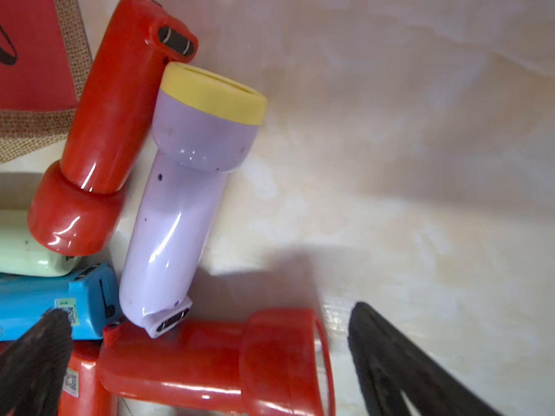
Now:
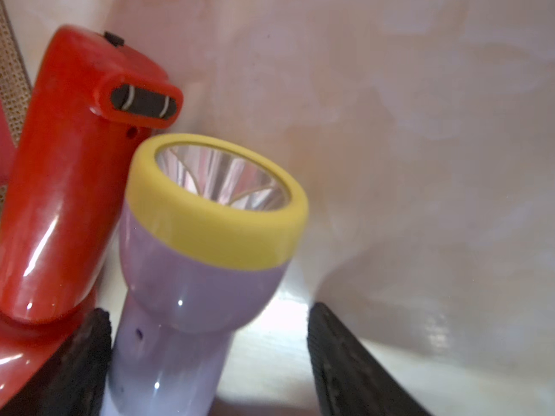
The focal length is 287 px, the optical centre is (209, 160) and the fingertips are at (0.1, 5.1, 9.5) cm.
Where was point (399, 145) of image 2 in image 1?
[331, 79]
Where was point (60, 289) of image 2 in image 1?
[111, 168]
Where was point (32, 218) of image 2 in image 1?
[101, 111]
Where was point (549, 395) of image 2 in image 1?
[419, 240]
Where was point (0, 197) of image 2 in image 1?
[62, 116]
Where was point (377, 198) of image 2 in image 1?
[317, 114]
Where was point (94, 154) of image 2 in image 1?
[143, 69]
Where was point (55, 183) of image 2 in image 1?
[117, 88]
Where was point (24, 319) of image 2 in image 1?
[86, 188]
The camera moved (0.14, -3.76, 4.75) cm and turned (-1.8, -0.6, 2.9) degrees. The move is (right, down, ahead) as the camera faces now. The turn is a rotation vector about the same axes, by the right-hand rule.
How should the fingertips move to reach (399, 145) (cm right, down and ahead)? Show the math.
In image 1: (331, 79)
Lens distortion: small
With the camera's turn undone = (331, 79) rotated by (1.8, 0.6, -2.9) degrees = (331, 63)
Parallax in y = 63 − 145 = -82 px
Pixels from centre = 63 − 160 = -97 px
Depth = (focal length × move down − pixels from centre × move ahead) / parallax = (287 × (-3.76) − (-97) × 4.75) / (-82) = (-1079.12 − (-460.75)) / (-82) = -618.37 / (-82) = 7.5 cm
Right of the camera = (x − centre x) × depth / focal length = (399 − 209) × 7.5 / 287 = 5.0 cm
Down from the camera = (y − centre y) × depth / focal length = (145 − 160) × 7.5 / 287 = -0.4 cm
From the fingertips = (right, down, depth) − fingertips = (5.0, -0.4, 7.5) − (0.1, 5.1, 9.5) = (4.9, -5.5, -2.0) cm
Would closing now pinch that exact spot? no
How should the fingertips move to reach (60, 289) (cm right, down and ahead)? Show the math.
In image 1: (111, 168)
Lens distortion: small
With the camera's turn undone = (111, 168) rotated by (1.8, 0.6, -2.9) degrees = (115, 164)
Parallax in y = 164 − 289 = -125 px
Pixels from centre = 164 − 160 = 4 px
Depth = (focal length × move down − pixels from centre × move ahead) / parallax = (287 × (-3.76) − 4 × 4.75) / (-125) = (-1079.12 − 19) / (-125) = -1098.12 / (-125) = 8.8 cm
Right of the camera ≈ -4.6 cm
Down from the camera ≈ 3.7 cm
From the fingertips = (right, down, depth) − fingertips = (-4.6, 3.7, 8.8) − (0.1, 5.1, 9.5) = (-4.7, -1.4, -0.7) cm
Would closing now pinch that exact spot? maybe
